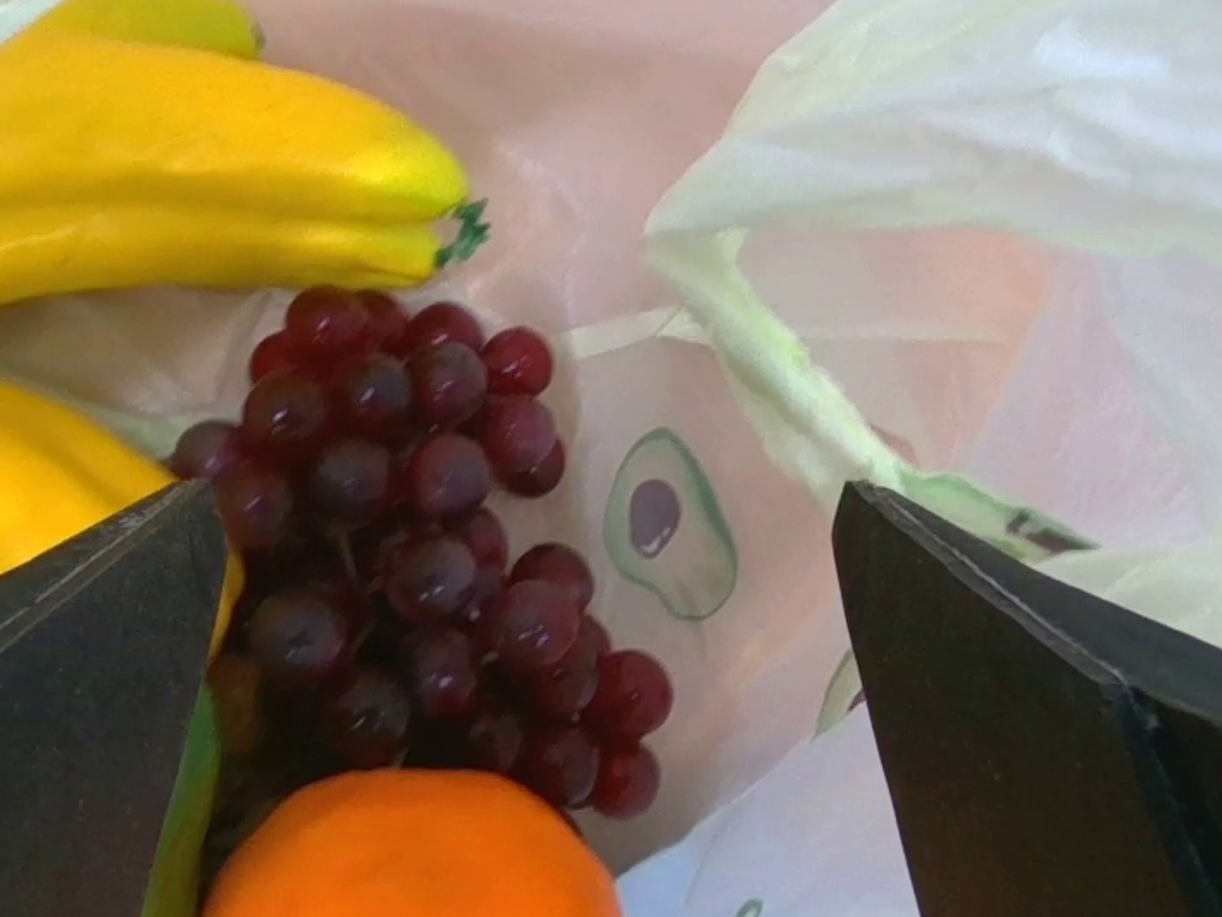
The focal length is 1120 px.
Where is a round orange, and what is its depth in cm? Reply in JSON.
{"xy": [412, 890], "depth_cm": 18.7}
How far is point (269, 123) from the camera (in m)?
0.24
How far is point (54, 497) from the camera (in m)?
0.22
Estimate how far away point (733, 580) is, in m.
0.33
